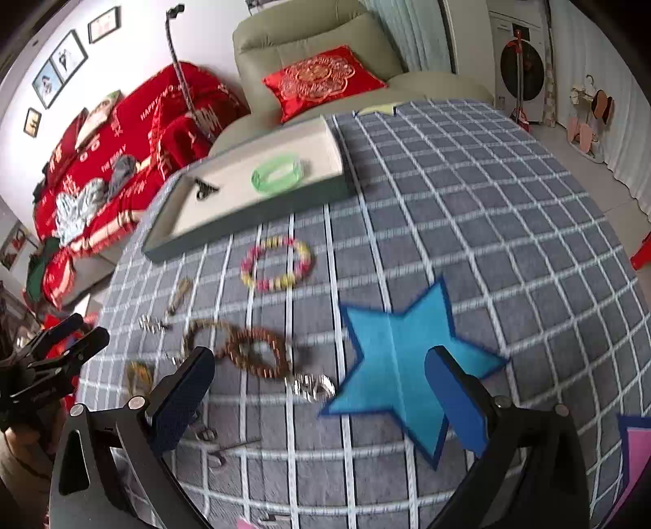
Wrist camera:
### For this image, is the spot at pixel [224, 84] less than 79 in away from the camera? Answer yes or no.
Yes.

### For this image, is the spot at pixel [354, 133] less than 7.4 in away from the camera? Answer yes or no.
No.

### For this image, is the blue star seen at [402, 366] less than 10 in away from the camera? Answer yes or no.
Yes.

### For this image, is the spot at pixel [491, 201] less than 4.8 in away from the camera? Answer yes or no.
No.

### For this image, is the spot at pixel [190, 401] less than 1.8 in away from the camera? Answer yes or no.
No.

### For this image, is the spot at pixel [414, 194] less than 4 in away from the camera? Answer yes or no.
No.

